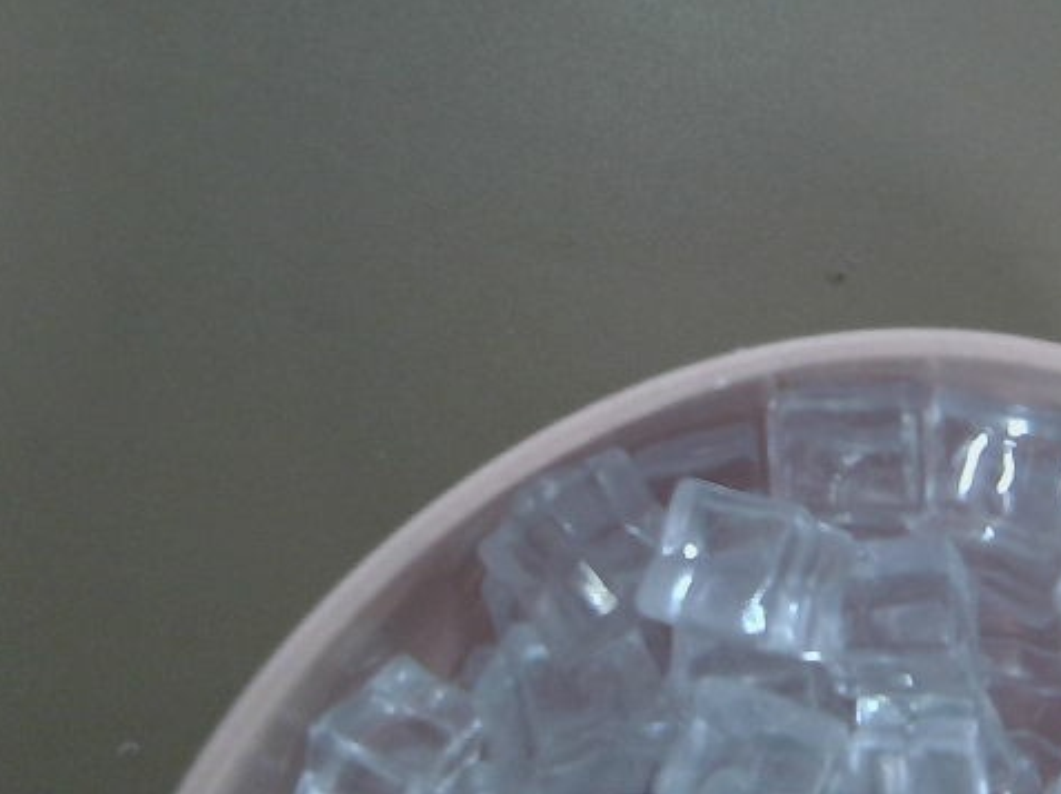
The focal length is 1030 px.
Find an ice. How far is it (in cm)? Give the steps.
Position in the image: (875, 452)
Edge pixels: (768, 457), (919, 457)
Size in the image = 919 − 768 = 151 px
Real size ≈ 2.8 cm
Depth = focal length × real size ÷ size in the image = 1030 × 2.8 ÷ 151 = 19.1 cm
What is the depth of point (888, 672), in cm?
16.8
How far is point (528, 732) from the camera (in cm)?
16.5
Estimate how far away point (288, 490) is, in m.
0.21
